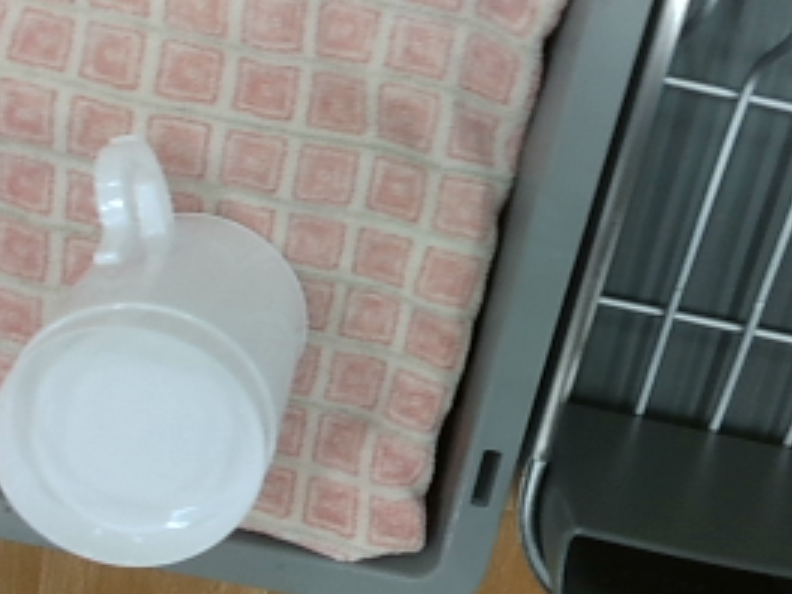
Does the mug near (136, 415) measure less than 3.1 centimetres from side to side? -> No
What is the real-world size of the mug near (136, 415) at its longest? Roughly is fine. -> 10 centimetres
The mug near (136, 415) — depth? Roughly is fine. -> 22 centimetres
